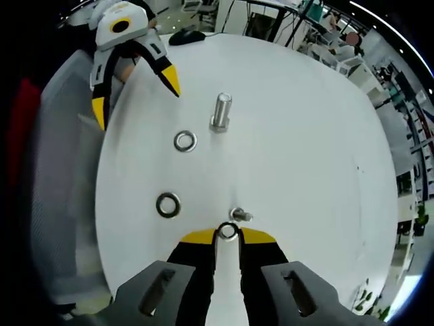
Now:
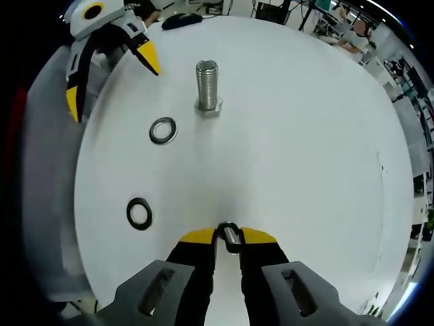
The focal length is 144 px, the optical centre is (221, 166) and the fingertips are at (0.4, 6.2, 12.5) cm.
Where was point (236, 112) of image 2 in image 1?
[241, 127]
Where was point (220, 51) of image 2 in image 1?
[224, 73]
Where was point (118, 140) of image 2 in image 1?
[143, 147]
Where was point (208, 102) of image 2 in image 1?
[220, 121]
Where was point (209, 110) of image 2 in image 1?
[220, 127]
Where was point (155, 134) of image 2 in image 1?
[179, 144]
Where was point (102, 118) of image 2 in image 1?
[122, 126]
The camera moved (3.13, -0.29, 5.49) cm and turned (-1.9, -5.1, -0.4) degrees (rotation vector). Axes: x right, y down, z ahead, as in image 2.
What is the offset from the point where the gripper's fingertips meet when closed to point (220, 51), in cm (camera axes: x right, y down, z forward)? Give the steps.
Same point in image 1: (224, 73)
Lens distortion: too large to triangulate
Depth by eye ≈ 19.3 cm
Right of the camera ≈ -0.3 cm
Down from the camera ≈ -19.9 cm
Offset = (right, down, depth) - fingertips = (-0.3, -19.9, 19.3) - (0.4, 6.2, 12.5) = (-0.7, -26.1, 6.8) cm
Would the fingertips close on that exact spot? no
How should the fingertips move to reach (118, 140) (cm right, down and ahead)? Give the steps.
Same point in image 1: (143, 147)
Lens distortion: too large to triangulate
Depth by eye ≈ 14.9 cm
Right of the camera ≈ -13.4 cm
Down from the camera ≈ -3.3 cm
Offset = (right, down, depth) - fingertips = (-13.4, -3.3, 14.9) - (0.4, 6.2, 12.5) = (-13.8, -9.5, 2.4) cm
Would the fingertips close on that exact spot? no
